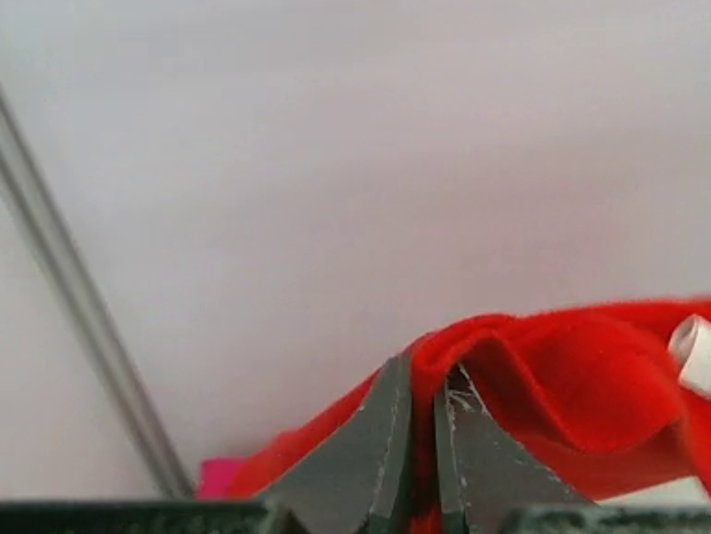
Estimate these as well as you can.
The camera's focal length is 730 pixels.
The distance from the camera to the surface at (x=645, y=255) is 71.4 cm.
In camera coordinates, the surface at (x=37, y=261) has a depth of 69.6 cm.
The range offset of the surface at (x=178, y=446) beyond the surface at (x=687, y=224) is 15.0 cm.
The segment joining the surface at (x=645, y=255) and the surface at (x=178, y=446) has a length of 55.7 cm.
The surface at (x=144, y=242) is at a depth of 69.7 cm.
The depth of the surface at (x=87, y=492) is 73.2 cm.
Relative to the camera, the surface at (x=578, y=194) sits at a depth of 67.5 cm.
